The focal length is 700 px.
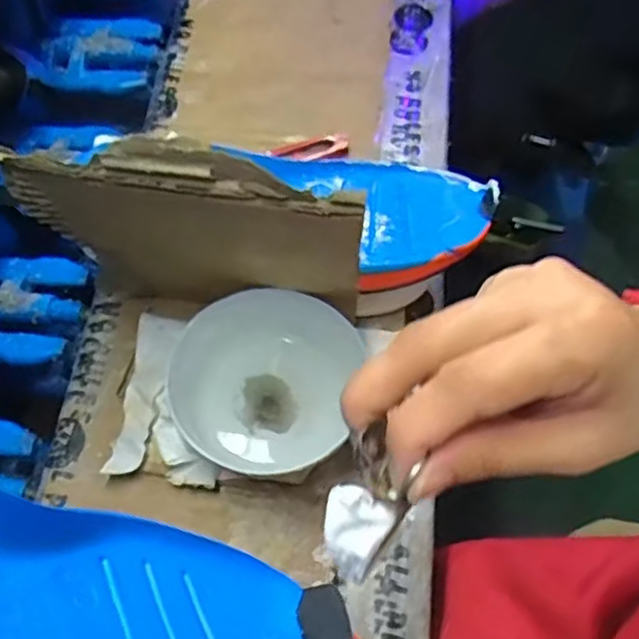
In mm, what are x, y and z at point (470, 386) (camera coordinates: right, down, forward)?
(46, 21, 216)

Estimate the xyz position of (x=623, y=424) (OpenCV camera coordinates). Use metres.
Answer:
(0.097, 0.034, 0.230)

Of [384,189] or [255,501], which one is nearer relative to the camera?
[255,501]

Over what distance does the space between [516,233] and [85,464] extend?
70.8 centimetres

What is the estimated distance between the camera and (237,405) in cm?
41.0

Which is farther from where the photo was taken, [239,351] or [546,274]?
[239,351]

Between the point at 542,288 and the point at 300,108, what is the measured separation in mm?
404

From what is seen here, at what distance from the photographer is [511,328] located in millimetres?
229

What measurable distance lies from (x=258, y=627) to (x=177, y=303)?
0.895ft

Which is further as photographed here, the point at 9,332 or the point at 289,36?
the point at 289,36

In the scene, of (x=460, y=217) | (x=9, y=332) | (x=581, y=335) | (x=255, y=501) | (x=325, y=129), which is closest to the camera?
(x=581, y=335)

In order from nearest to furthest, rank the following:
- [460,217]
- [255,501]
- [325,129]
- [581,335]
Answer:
[581,335]
[255,501]
[460,217]
[325,129]

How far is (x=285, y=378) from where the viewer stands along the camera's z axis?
1.389ft

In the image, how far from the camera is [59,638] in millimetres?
159

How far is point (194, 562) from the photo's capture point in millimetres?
237

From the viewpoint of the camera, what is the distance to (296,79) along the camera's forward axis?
24.00 inches

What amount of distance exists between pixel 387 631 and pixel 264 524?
9.0 cm

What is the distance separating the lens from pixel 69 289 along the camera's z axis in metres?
0.535

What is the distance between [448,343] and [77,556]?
13.3cm

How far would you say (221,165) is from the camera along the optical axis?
298mm

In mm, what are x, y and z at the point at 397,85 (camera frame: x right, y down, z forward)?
(62, -190, 596)

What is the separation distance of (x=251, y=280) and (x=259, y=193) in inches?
4.01

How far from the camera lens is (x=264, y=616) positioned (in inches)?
9.62
